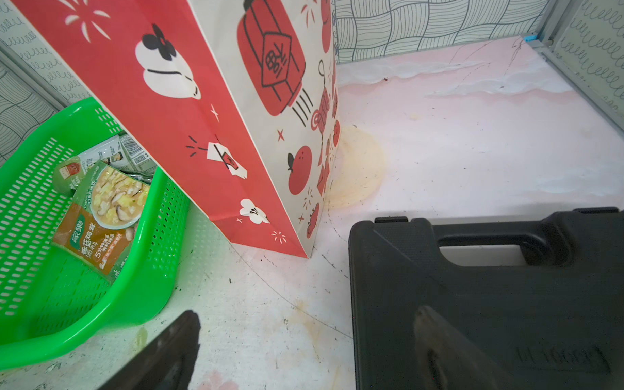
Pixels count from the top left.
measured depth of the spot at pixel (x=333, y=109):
284 millimetres
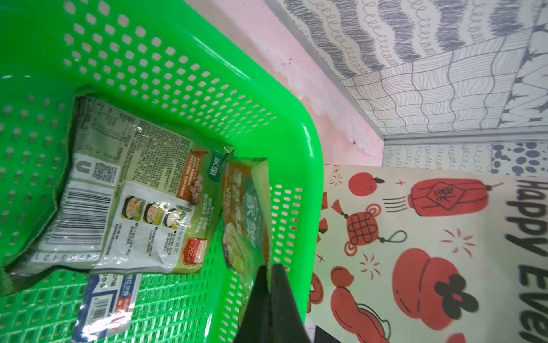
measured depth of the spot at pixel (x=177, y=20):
97 millimetres
